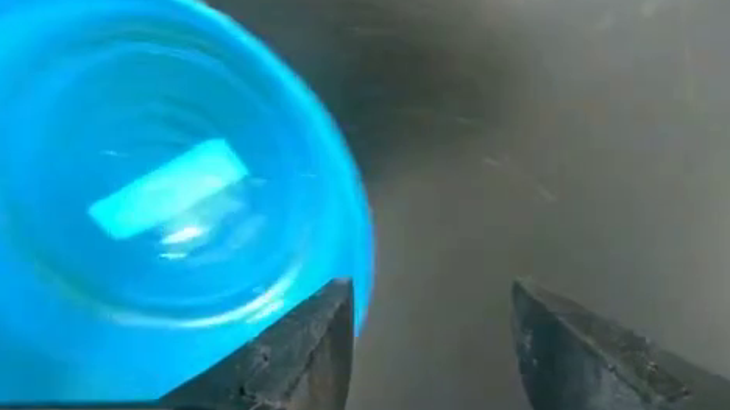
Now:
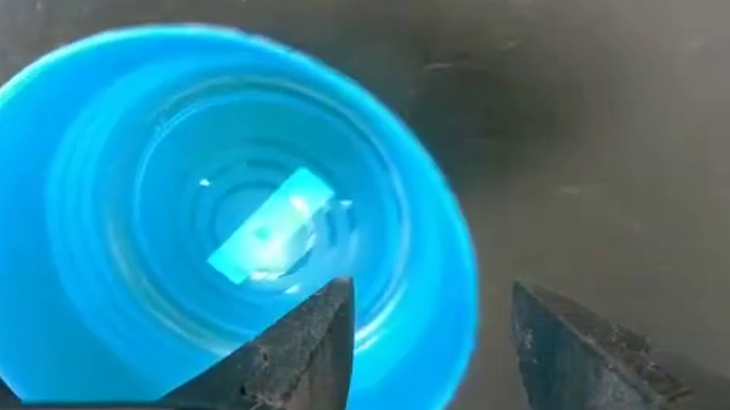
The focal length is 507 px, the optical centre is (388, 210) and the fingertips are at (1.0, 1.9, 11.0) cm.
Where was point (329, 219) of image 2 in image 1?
[240, 187]
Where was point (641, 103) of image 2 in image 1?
[554, 80]
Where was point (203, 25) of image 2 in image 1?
out of view
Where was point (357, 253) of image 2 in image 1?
[263, 222]
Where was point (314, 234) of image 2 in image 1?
[224, 202]
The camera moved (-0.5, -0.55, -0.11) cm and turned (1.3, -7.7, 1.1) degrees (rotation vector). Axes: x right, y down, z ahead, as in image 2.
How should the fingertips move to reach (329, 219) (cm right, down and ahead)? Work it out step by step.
In image 1: (240, 187)
Lens distortion: small
Without the rotation = (240, 187) rotated by (-1.3, 7.7, -1.1) degrees = (311, 201)
Shift in x = 311 − 329 = -18 px
Pixels from centre = 311 − 388 = -77 px
Depth = (focal length × move right − pixels from centre × move ahead) / shift = (507 × (-0.5) − (-77) × (-0.11)) / (-18) = (-253.5 − 8.47) / (-18) = -261.97 / (-18) = 14.6 cm
Right of the camera = (x − centre x) × depth / focal length = (329 − 388) × 14.6 / 507 = -1.7 cm
Down from the camera = (y − centre y) × depth / focal length = (219 − 210) × 14.6 / 507 = 0.3 cm
Offset = (right, down, depth) − fingertips = (-1.7, 0.3, 14.6) − (1.0, 1.9, 11.0) = (-2.7, -1.6, 3.6) cm
If I closed now, would that point be between the fingertips? no
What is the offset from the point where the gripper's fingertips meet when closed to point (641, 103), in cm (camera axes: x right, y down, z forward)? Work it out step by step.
In image 1: (554, 80)
Lens distortion: small
Without the rotation = (554, 80) rotated by (-1.3, 7.7, -1.1) degrees = (630, 81)
Shift in y = 81 − 103 = -22 px
Pixels from centre = 81 − 210 = -129 px
Depth = (focal length × move down − pixels from centre × move ahead) / shift = (507 × (-0.55) − (-129) × (-0.11)) / (-22) = (-278.85 − 14.19) / (-22) = -293.04 / (-22) = 13.3 cm
Right of the camera = (x − centre x) × depth / focal length = (641 − 388) × 13.3 / 507 = 6.6 cm
Down from the camera = (y − centre y) × depth / focal length = (103 − 210) × 13.3 / 507 = -2.8 cm
Offset = (right, down, depth) − fingertips = (6.6, -2.8, 13.3) − (1.0, 1.9, 11.0) = (5.6, -4.7, 2.3) cm
If I closed now, would that point be between the fingertips? no
